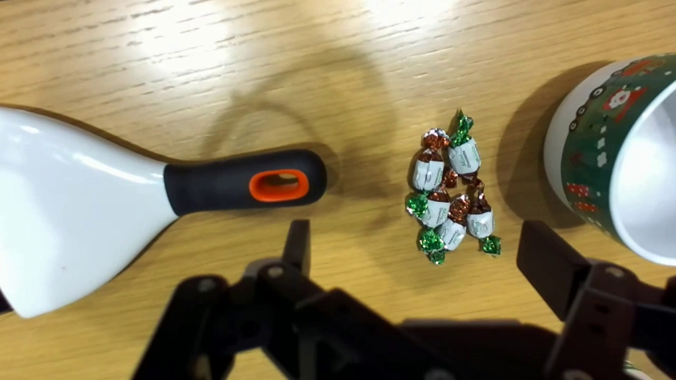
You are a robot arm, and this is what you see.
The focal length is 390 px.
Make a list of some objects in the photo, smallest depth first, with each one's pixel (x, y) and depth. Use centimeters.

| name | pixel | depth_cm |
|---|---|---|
| green and white mug | [610, 146] | 20.8 |
| white scoop | [77, 206] | 24.2 |
| wrapped candy | [463, 155] | 26.6 |
| wrapped candy | [428, 174] | 27.0 |
| wrapped candy | [432, 208] | 28.0 |
| wrapped candy | [480, 219] | 28.8 |
| wrapped candy | [452, 231] | 29.0 |

